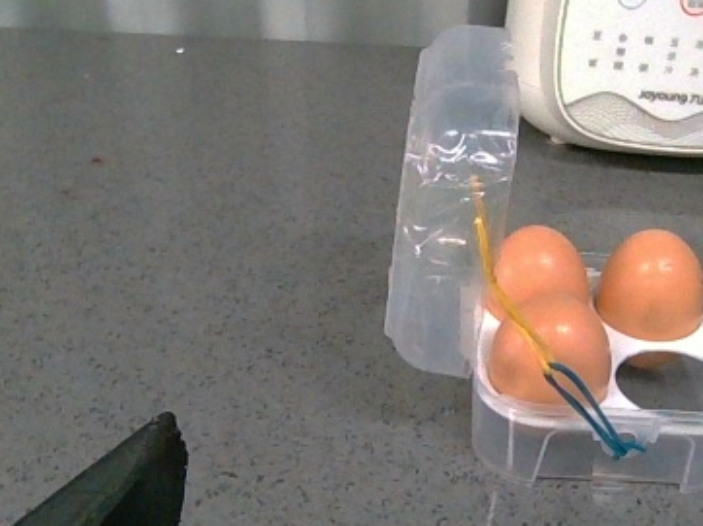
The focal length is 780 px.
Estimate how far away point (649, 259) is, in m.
0.304
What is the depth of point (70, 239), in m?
0.410
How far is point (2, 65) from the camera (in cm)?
66.3
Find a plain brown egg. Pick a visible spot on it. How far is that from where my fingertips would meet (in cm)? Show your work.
Where the fingertips would meet: pixel (498, 444), depth ~ 10.2 cm
Plain brown egg: pixel (653, 284), depth ~ 29.9 cm
Forward = object depth - fingertip depth = 29.9 - 10.2 = 19.7 cm
Right of the fingertips ~ 7.7 cm
Down from the fingertips ~ -2.0 cm
Total distance = sqrt(forward**2 + right**2 + down**2) = sqrt(19.7**2 + 7.7**2 + (-2.0)**2) = 21.2 cm
